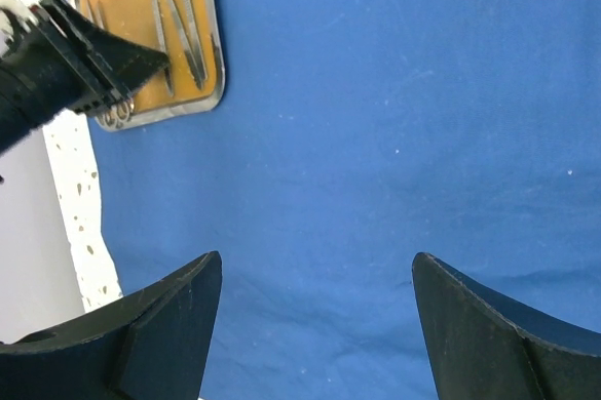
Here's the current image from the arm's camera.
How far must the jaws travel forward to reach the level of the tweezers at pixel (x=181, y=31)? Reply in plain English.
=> The axial distance from the jaws to the tweezers at pixel (x=181, y=31) is 0.330 m.
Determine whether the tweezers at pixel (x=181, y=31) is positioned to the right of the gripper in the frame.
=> nope
